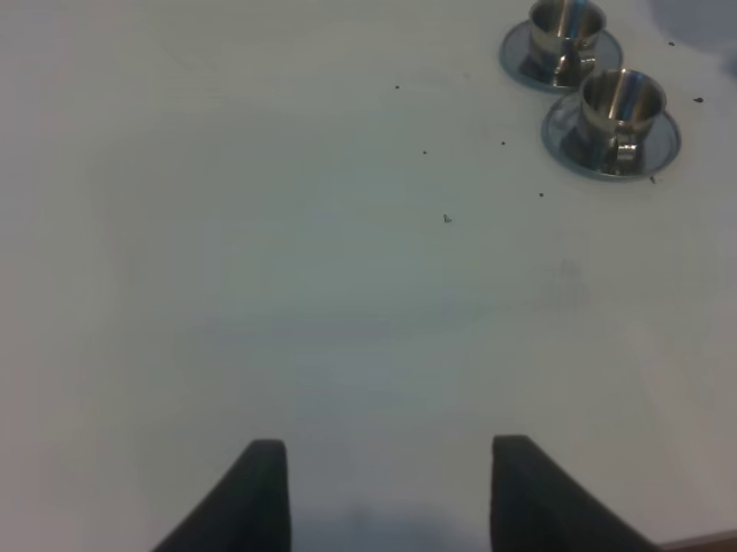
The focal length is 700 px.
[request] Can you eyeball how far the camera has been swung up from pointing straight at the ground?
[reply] around 39 degrees
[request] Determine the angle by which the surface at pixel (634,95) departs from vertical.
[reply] around 50 degrees
